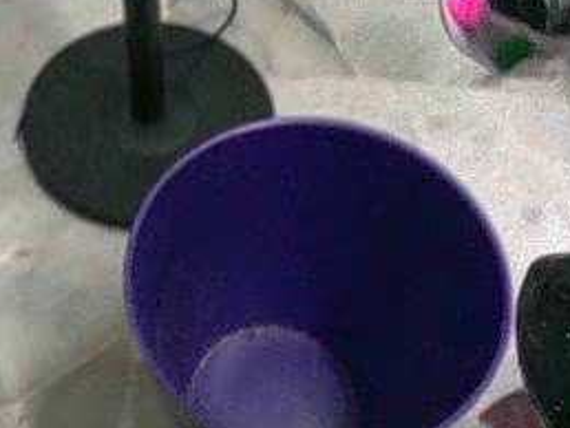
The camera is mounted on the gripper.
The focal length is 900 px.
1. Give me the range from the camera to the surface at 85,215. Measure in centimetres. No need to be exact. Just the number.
95
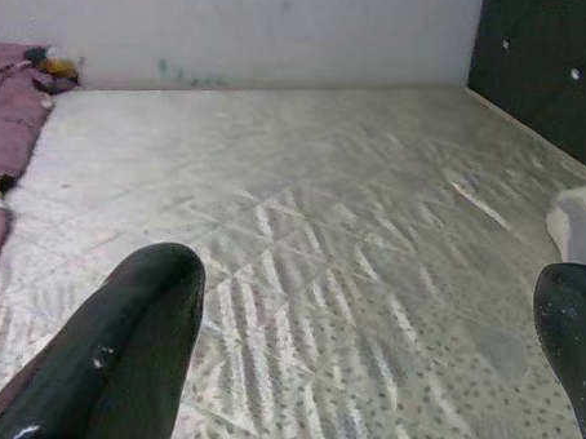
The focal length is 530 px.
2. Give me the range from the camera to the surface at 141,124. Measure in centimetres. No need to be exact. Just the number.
114
